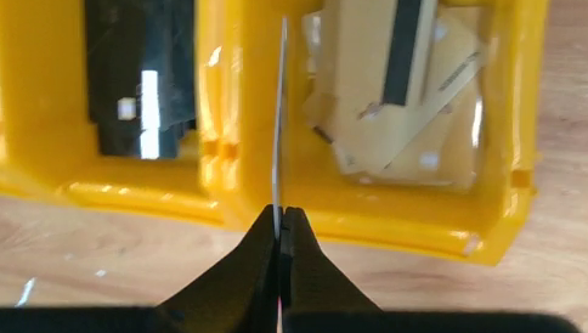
quick check: the spot at pixel [400, 253] or the spot at pixel [389, 231] closer to cam?
the spot at pixel [389, 231]
Estimate the true distance between the spot at pixel [397, 79] and the spot at pixel [326, 238].
8.5 cm
Tell me the depth offset from the spot at pixel [199, 214] to the spot at pixel [22, 291].
11.0 cm
Depth reading at the spot at pixel [326, 238]?
25.4 cm
How far does the spot at pixel [397, 79] lie from the point of view of this shot?
25.3 cm
Work out how far the spot at pixel [326, 44] is from the camera's viewpoint.
26.1 cm
